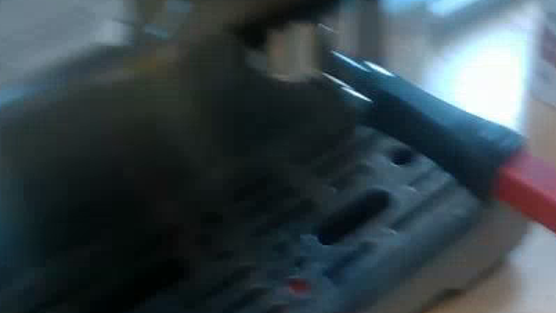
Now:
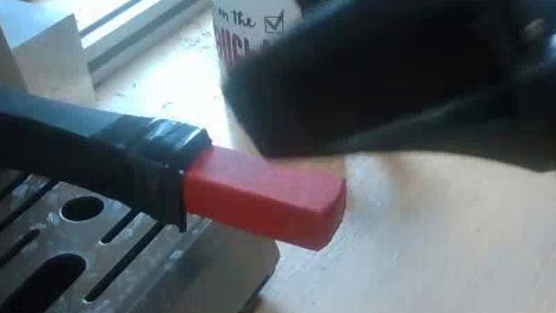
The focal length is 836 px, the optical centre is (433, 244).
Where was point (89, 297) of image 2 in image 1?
[390, 226]
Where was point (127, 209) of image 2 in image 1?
[433, 165]
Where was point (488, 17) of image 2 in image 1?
moved
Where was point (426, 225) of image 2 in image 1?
out of view
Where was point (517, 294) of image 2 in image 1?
out of view
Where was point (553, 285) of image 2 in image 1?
out of view
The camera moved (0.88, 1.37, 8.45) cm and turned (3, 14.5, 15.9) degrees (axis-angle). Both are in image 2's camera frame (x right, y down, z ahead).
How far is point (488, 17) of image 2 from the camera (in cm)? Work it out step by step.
In image 1: it moved, so can't triangulate
Estimated depth ≈ 15.4 cm
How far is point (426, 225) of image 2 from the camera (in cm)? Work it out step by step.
In image 1: out of view, so can't triangulate
Estimated depth ≈ 48.3 cm
